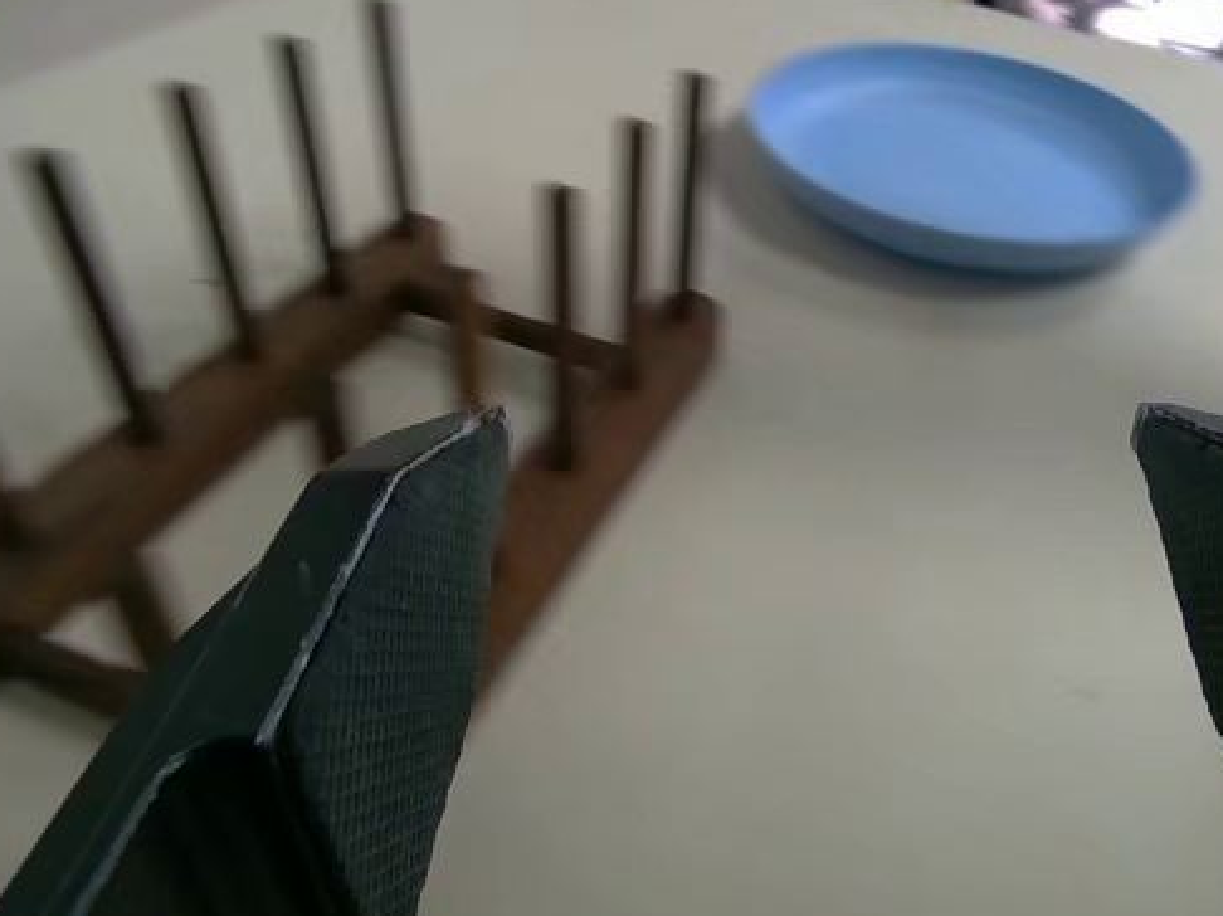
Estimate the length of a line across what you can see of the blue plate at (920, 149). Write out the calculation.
Real size: about 18.5 cm
Opposite edges: (752, 116), (1184, 203)
Apparent size = sqrt((1184 - 752)^2 + (203 - 116)^2) = 441 px
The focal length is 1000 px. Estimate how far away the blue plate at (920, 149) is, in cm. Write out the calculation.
Distance = focal length * real size / apparent size = 1000 * 18.5 / 441 = 42.0 cm
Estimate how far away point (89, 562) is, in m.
0.221
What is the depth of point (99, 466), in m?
0.235
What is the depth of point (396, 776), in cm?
7.1
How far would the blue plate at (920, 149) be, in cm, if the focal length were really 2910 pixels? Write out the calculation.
Distance = focal length * real size / apparent size = 2910 * 18.5 / 441 = 122.1 cm
